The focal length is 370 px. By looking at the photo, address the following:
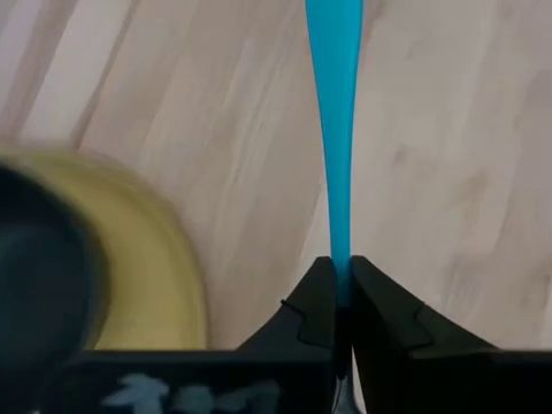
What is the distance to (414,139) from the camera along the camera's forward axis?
0.287m

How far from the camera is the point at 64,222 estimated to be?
24.3cm

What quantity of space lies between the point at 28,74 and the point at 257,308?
260 mm

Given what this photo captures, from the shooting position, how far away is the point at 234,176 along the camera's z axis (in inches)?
11.41

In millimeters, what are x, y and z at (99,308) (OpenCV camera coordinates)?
(-98, 57, 215)

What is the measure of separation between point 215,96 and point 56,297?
181mm

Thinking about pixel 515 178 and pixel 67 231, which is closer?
pixel 67 231

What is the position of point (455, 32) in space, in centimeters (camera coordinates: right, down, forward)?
(15.1, -14.6, 29.8)

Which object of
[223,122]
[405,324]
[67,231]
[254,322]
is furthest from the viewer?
[223,122]

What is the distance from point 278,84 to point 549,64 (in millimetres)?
226

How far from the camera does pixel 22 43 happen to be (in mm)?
314

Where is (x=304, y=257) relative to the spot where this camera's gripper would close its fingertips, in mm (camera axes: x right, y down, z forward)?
(3, 19, 171)

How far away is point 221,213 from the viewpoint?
0.286 metres

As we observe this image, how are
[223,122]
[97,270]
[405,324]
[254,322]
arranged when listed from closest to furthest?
[405,324] < [97,270] < [254,322] < [223,122]

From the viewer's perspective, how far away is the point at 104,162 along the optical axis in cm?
29.6

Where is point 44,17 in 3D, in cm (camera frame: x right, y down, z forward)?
(-18.8, -15.4, 31.6)

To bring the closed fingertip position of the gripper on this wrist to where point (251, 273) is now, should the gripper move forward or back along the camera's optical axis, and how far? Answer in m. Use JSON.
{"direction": "forward", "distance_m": 0.171}

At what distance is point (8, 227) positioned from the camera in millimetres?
249

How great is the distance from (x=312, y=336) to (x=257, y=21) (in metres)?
0.303

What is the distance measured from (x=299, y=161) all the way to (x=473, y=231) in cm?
14.5

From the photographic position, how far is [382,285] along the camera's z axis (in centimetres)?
8.1

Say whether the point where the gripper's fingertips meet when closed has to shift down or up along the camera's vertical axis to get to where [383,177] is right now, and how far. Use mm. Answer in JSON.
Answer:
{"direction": "up", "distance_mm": 42}

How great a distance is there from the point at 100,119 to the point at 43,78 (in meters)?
0.059

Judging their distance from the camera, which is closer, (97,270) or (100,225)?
(97,270)

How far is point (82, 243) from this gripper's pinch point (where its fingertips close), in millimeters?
155

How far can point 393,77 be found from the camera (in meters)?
0.295

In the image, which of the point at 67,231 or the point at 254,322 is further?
the point at 254,322
